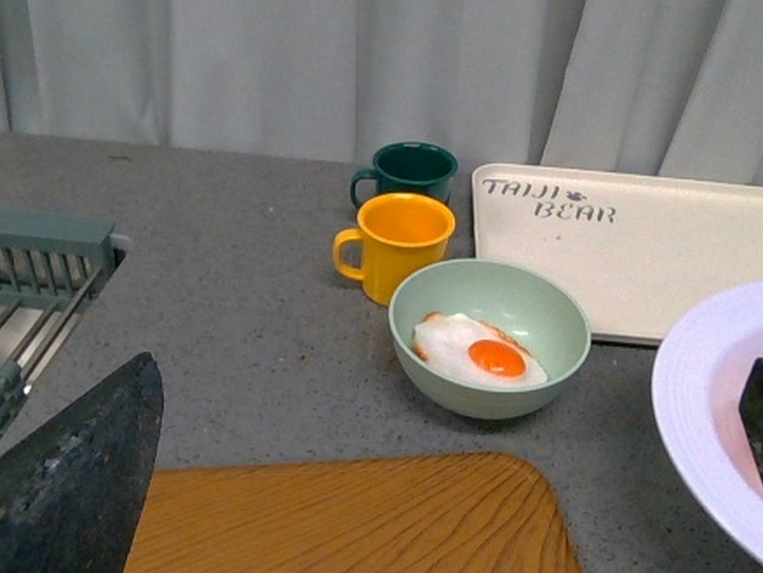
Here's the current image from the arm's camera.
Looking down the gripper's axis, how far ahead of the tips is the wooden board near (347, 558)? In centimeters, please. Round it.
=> Around 16 cm to go.
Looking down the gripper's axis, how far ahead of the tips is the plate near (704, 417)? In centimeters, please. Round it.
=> Around 19 cm to go.
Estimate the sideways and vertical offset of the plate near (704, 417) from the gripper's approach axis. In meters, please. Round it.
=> To line the gripper up with the plate near (704, 417) in its own frame, it should move 0.16 m right and 0.19 m down.
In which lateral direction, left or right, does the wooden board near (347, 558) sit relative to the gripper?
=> Left, as far as I can tell.
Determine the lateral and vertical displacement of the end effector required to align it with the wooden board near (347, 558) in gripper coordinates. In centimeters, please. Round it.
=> Move the gripper 3 cm left and 25 cm down.
